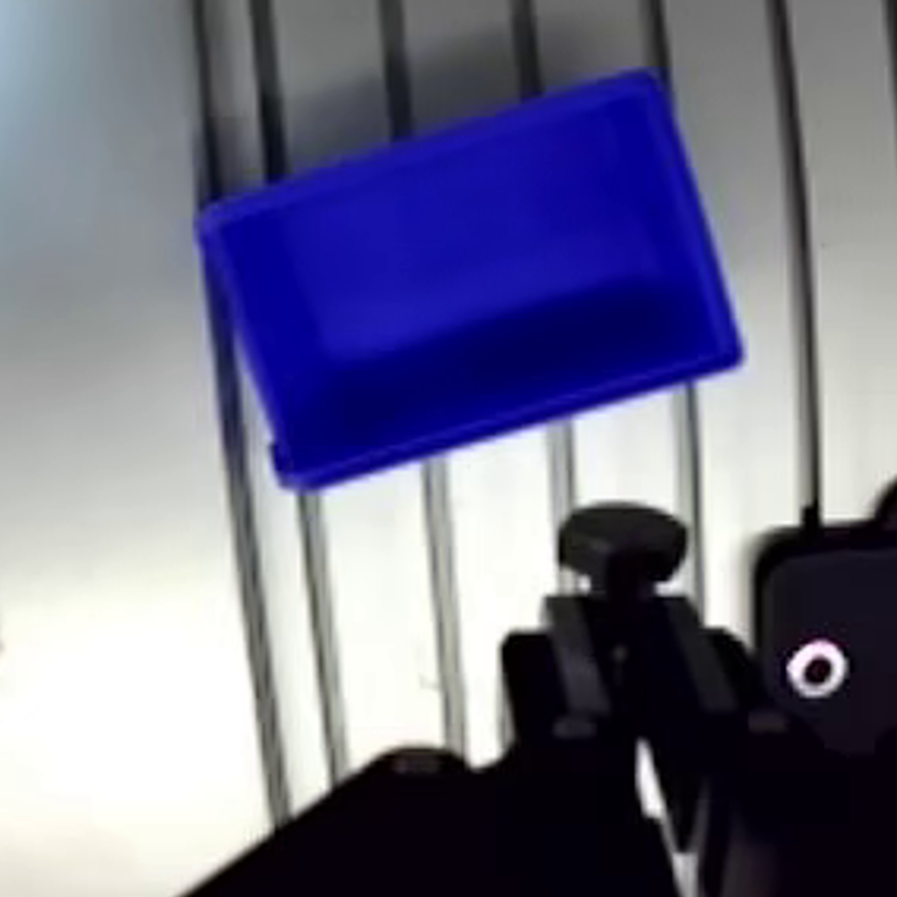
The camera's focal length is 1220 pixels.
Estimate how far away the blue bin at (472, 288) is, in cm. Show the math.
True size ≈ 17.1 cm
Opposite edges: (244, 353), (703, 212)
Size in pixels = √((703 - 244)² + (353 - 212)²) = 480 px
Depth = focal length · true size / size in pixels = 1220 · 17.1 / 480 = 43.5 cm
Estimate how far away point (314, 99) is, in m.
0.448
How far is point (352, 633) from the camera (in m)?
0.491
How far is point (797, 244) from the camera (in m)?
0.454
